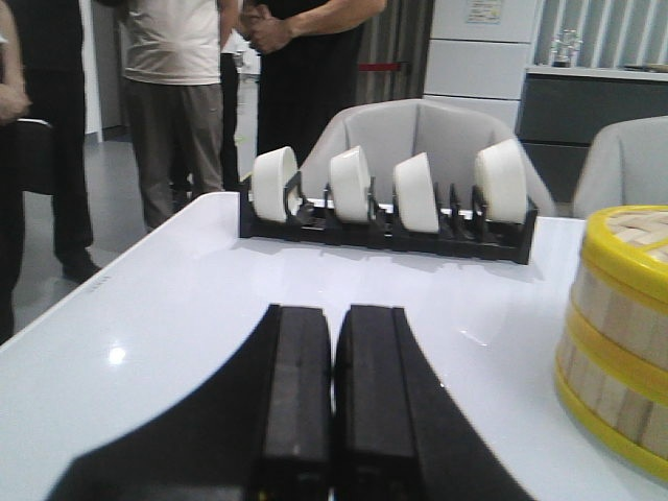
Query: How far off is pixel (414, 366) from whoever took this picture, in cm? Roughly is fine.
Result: 9 centimetres, roughly.
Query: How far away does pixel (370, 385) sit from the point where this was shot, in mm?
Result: 86 millimetres from the camera.
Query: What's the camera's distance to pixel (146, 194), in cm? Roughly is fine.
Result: I'd say 241 centimetres.
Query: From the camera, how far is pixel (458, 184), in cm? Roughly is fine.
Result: Estimated at 101 centimetres.
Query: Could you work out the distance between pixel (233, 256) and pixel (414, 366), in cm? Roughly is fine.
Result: Just about 59 centimetres.
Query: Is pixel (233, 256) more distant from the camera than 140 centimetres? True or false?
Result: false
